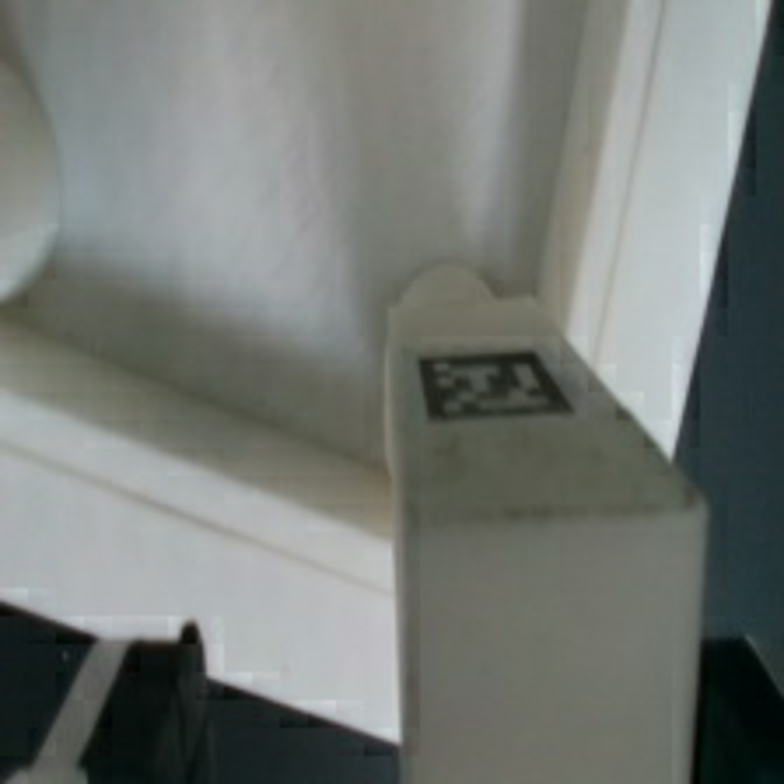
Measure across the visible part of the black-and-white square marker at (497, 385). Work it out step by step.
Actual span ≈ 1.9 cm
Endpoints: (425, 389), (555, 382)
Apparent span = √((555 − 425)² + (389 − 382)²) = 130 px
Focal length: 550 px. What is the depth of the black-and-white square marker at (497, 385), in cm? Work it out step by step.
Depth = focal length × actual span / apparent span = 550 × 1.9 / 130 = 8.0 cm
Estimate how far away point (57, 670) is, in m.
0.155
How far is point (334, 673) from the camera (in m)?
0.126
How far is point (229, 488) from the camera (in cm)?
12.0
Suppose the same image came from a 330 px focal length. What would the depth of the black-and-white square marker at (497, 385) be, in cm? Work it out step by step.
Depth = focal length × actual span / apparent span = 330 × 1.9 / 130 = 4.8 cm
